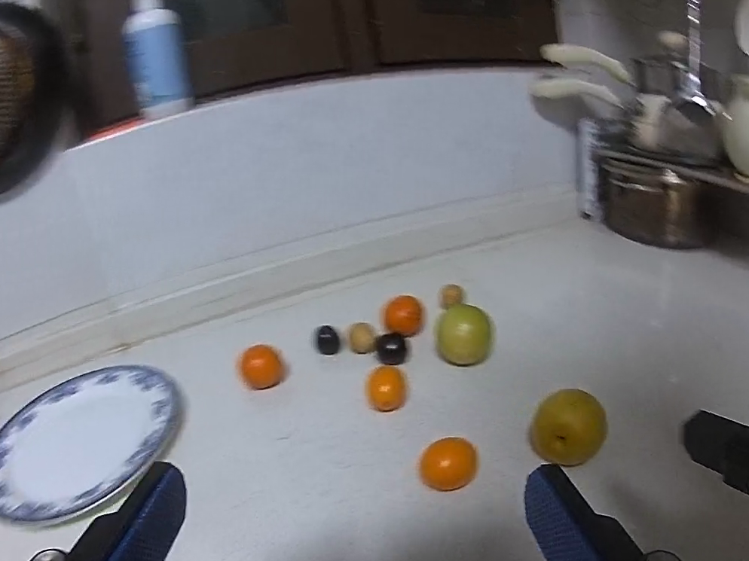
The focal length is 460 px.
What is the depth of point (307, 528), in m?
0.27
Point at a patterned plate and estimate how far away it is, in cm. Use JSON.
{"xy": [86, 436], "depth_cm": 36.9}
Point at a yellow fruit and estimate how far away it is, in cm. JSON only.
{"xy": [567, 433], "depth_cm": 25.4}
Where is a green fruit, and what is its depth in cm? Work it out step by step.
Position in the image: (463, 327)
Opposite edges: (464, 303), (464, 365)
Size in pixels = 365 - 303 = 62 px
True size ≈ 5.1 cm
Depth = focal length * true size / size in pixels = 460 * 5.1 / 62 = 37.8 cm
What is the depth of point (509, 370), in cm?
37.6
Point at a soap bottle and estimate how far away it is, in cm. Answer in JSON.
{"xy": [153, 35], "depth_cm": 39.7}
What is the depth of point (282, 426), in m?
0.36
